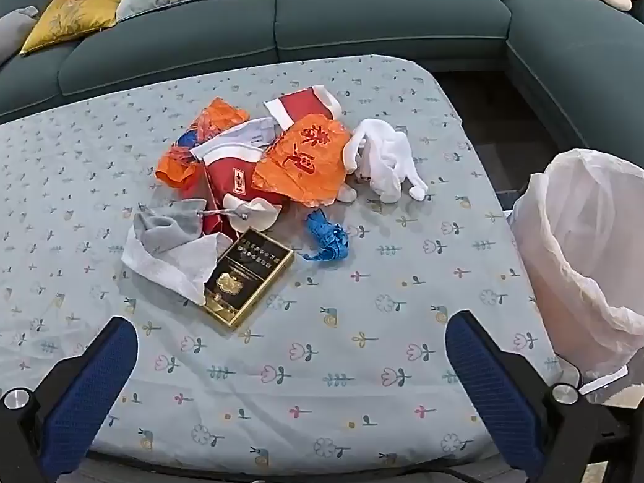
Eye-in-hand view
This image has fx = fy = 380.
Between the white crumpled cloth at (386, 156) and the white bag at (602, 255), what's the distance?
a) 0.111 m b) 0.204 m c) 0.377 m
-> c) 0.377 m
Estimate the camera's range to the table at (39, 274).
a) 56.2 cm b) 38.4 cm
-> b) 38.4 cm
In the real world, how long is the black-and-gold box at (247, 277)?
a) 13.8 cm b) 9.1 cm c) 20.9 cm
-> b) 9.1 cm
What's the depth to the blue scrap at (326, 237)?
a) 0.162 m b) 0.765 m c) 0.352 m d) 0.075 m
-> c) 0.352 m
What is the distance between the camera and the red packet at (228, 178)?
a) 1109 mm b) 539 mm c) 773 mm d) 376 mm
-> d) 376 mm
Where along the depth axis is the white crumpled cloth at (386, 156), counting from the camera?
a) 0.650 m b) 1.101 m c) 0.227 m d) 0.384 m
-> d) 0.384 m
